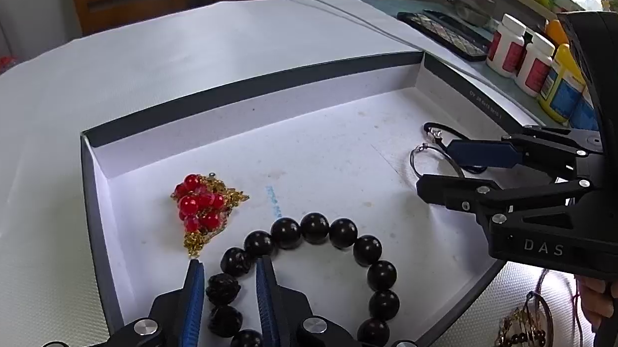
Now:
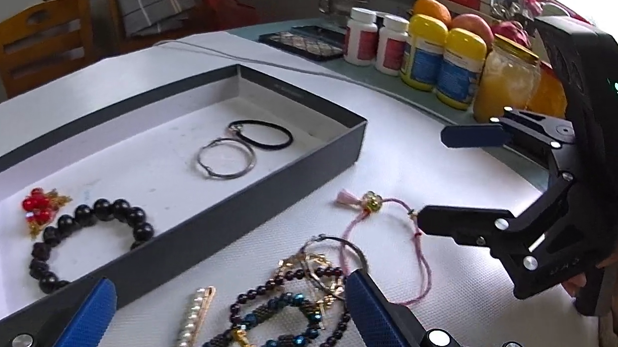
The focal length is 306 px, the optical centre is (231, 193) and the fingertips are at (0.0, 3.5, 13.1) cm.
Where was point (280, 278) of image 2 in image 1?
[505, 342]
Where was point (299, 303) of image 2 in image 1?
out of view
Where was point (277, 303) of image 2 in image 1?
out of view
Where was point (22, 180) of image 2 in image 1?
[154, 151]
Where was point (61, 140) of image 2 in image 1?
[217, 105]
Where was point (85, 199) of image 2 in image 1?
[275, 202]
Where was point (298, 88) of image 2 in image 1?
[496, 104]
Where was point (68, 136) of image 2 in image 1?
[227, 102]
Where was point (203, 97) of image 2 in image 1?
[386, 81]
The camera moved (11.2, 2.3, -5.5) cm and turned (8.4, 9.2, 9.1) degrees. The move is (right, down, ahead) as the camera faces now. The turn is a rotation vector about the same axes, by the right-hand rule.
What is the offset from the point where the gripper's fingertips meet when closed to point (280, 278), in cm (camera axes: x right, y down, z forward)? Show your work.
Same point in image 1: (505, 342)
Lens distortion: too large to triangulate
Depth by eye ≈ 16.2 cm
Right of the camera ≈ 2.7 cm
Down from the camera ≈ 4.7 cm
Offset = (right, down, depth) − fingertips = (2.7, 4.7, 16.2) − (0.0, 3.5, 13.1) = (2.7, 1.2, 3.1) cm
Would the fingertips close on that exact spot? no
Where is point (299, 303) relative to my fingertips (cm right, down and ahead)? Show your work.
Same point in image 1: out of view, so can't triangulate
Depth by eye ≈ 14.7 cm
Right of the camera ≈ 3.5 cm
Down from the camera ≈ 5.6 cm
Offset = (right, down, depth) − fingertips = (3.5, 5.6, 14.7) − (0.0, 3.5, 13.1) = (3.5, 2.1, 1.6) cm
Would the fingertips close on that exact spot? no
